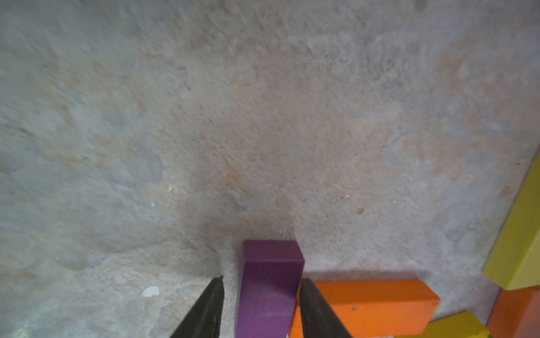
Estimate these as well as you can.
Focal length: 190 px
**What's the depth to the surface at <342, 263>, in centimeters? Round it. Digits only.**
11

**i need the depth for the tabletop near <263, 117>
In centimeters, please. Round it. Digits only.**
7

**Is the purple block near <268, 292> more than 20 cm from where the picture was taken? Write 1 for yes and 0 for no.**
0

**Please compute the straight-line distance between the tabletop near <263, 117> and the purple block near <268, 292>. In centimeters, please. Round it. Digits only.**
7

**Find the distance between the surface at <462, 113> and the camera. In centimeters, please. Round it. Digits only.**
8

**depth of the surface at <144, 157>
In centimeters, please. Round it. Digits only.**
7

